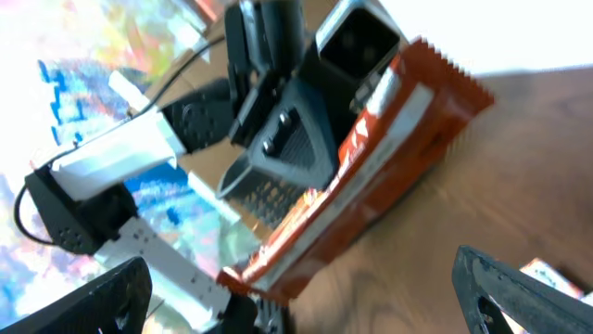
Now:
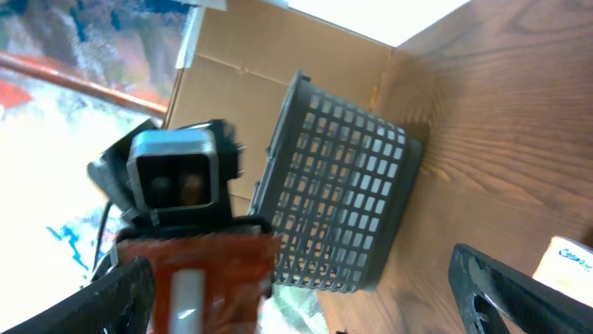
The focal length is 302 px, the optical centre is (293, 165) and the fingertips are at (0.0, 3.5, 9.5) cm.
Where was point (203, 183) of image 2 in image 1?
[373, 59]
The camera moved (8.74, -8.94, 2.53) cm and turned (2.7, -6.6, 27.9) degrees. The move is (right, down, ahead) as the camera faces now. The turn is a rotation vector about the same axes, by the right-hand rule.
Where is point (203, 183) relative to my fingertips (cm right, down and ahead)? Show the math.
Match in image 1: (373, 59)
Lens distortion: small
With the camera's turn undone = (373, 59) rotated by (-2.7, 6.6, -27.9) degrees = (351, 38)
Parallax in x = 351 - 203 = 148 px
Pixels from centre = 351 - 293 = 58 px
Depth = (focal length · move right - pixels from centre · move ahead) / parallax = (302 · 8.74 - 58 · 2.53) / 148 = (2639.48 - 146.74) / 148 = 2492.74 / 148 = 16.8 cm
Right of the camera = (x - centre x) · depth / focal length = (203 - 293) · 16.8 / 302 = -5.0 cm
Down from the camera = (y - centre y) · depth / focal length = (183 - 165) · 16.8 / 302 = 1.0 cm
Offset = (right, down, depth) - fingertips = (-5.0, 1.0, 16.8) - (0.0, 3.5, 9.5) = (-5.0, -2.5, 7.3) cm
Would closing now pinch that exact spot? no
